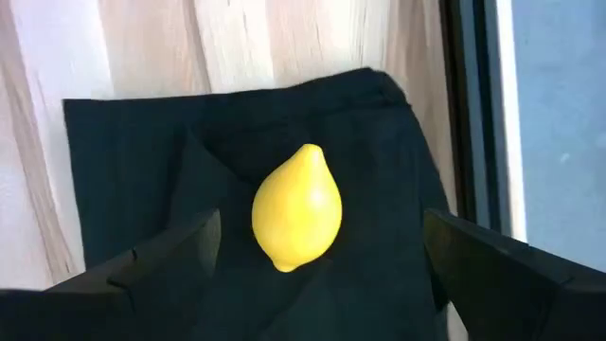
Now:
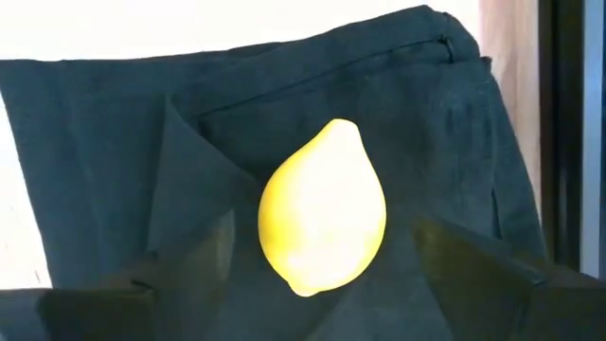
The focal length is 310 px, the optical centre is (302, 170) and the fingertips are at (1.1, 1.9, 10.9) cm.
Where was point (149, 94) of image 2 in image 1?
[174, 123]
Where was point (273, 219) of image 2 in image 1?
[263, 212]
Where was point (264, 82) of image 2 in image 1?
[257, 117]
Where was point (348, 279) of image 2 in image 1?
[315, 257]
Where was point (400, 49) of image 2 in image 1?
[351, 97]
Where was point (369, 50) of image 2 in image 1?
[331, 97]
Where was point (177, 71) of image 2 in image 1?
[196, 107]
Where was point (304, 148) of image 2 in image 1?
[285, 163]
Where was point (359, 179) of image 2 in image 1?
[322, 185]
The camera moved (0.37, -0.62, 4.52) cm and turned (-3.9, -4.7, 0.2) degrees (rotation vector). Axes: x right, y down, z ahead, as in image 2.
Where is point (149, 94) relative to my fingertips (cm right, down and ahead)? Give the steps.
In image 1: (174, 123)
Lens distortion: small
With the camera's turn undone = (174, 123) rotated by (3.9, 4.7, -0.2) degrees = (201, 103)
Parallax in x = 201 - 149 = 52 px
Pixels from centre = 201 - 302 = -101 px
Depth = (focal length * move right - pixels from centre * move ahead) / parallax = (310 * 0.37 - (-101) * 4.52) / 52 = (114.7 - (-456.52)) / 52 = 571.22 / 52 = 11.0 cm
Right of the camera = (x - centre x) * depth / focal length = (149 - 302) * 11.0 / 310 = -5.4 cm
Down from the camera = (y - centre y) * depth / focal length = (94 - 170) * 11.0 / 310 = -2.7 cm
From the fingertips = (right, down, depth) - fingertips = (-5.4, -2.7, 11.0) - (1.1, 1.9, 10.9) = (-6.5, -4.6, 0.1) cm
Between the fingers? no
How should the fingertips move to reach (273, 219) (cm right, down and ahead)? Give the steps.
In image 1: (263, 212)
Lens distortion: small
With the camera's turn undone = (263, 212) rotated by (3.9, 4.7, -0.2) degrees = (289, 191)
Parallax in y = 191 - 219 = -28 px
Pixels from centre = 191 - 170 = 21 px
Depth = (focal length * move down - pixels from centre * move ahead) / parallax = (310 * (-0.62) - 21 * 4.52) / (-28) = (-192.2 - 94.92) / (-28) = -287.12 / (-28) = 10.3 cm
Right of the camera = (x - centre x) * depth / focal length = (273 - 302) * 10.3 / 310 = -1.0 cm
Down from the camera = (y - centre y) * depth / focal length = (219 - 170) * 10.3 / 310 = 1.6 cm
From the fingertips = (right, down, depth) - fingertips = (-1.0, 1.6, 10.3) - (1.1, 1.9, 10.9) = (-2.1, -0.3, -0.6) cm
Between the fingers? maybe
